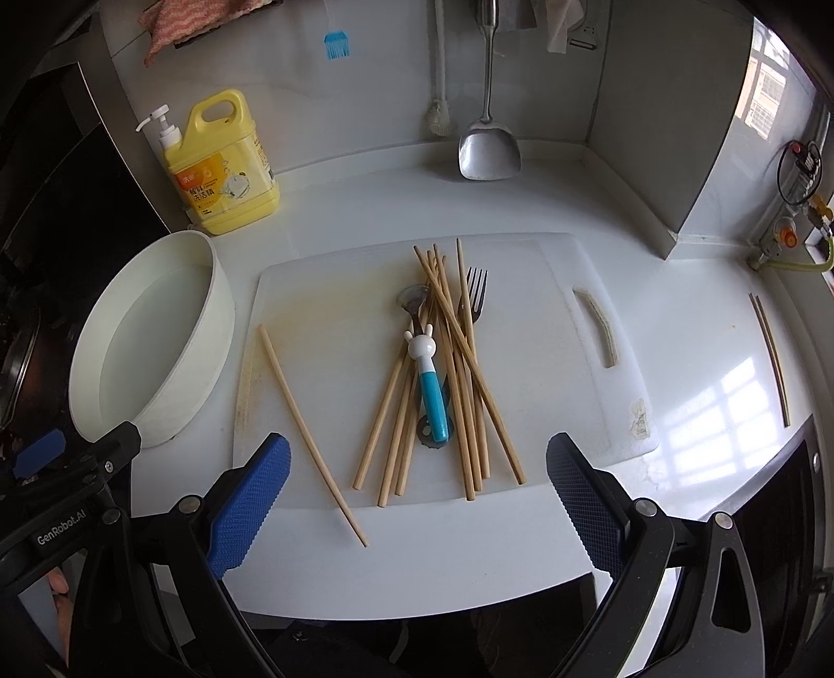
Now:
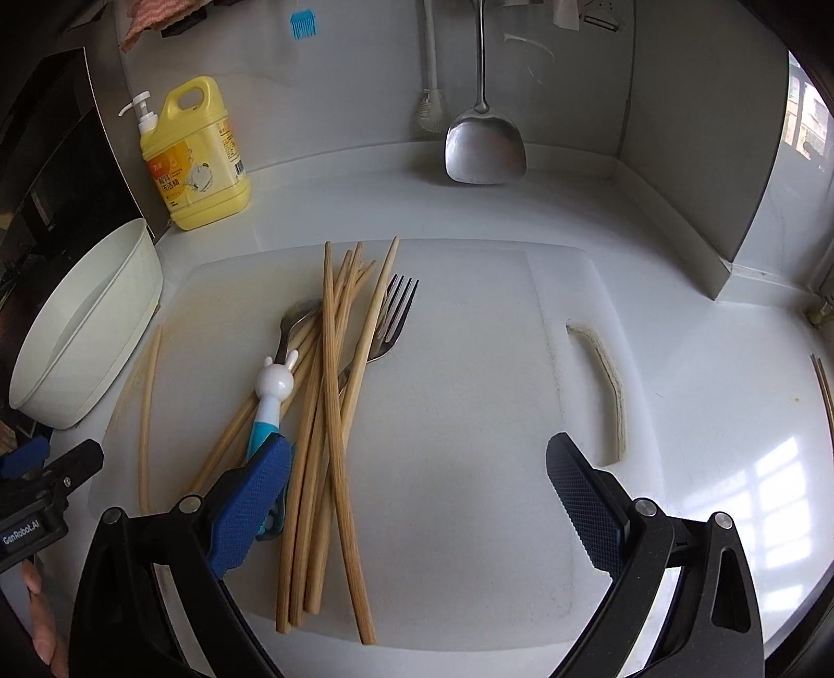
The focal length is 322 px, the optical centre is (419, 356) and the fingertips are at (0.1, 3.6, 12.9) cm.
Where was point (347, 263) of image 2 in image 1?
[433, 260]
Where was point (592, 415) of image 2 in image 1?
[596, 341]
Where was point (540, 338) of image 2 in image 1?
[560, 300]
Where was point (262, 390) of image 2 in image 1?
[417, 353]
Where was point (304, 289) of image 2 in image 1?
[396, 280]
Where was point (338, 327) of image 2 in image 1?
[450, 305]
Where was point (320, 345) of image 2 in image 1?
[442, 318]
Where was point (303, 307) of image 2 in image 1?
[412, 295]
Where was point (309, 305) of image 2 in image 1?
[415, 292]
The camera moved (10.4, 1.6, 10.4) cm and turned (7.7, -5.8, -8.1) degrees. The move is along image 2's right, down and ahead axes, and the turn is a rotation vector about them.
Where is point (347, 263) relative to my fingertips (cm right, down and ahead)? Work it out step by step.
Same point in image 1: (433, 260)
Lens distortion: small
Without the rotation = (433, 260) rotated by (-7.7, 5.8, 8.1) degrees = (475, 310)
Parallax in x = 475 - 347 = 128 px
Pixels from centre = 475 - 419 = 56 px
Depth = (focal length * move right - pixels from centre * move ahead) / parallax = (322 * 10.4 - 56 * 10.4) / 128 = (3348.8 - 582.4) / 128 = 2766.4 / 128 = 21.6 cm
Right of the camera ≈ -5.0 cm
Down from the camera ≈ -6.5 cm
Offset = (right, down, depth) - fingertips = (-5.0, -6.5, 21.6) - (0.1, 3.6, 12.9) = (-5.1, -10.1, 8.7) cm
If I closed now, would that point be between the fingertips? no
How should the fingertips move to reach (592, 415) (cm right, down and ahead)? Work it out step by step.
Same point in image 1: (596, 341)
Lens distortion: too large to triangulate
Depth by eye ≈ 15.5 cm
Right of the camera ≈ 9.5 cm
Down from the camera ≈ 3.2 cm
Offset = (right, down, depth) - fingertips = (9.5, 3.2, 15.5) - (0.1, 3.6, 12.9) = (9.4, -0.4, 2.6) cm
If I closed now, would that point be between the fingertips? no
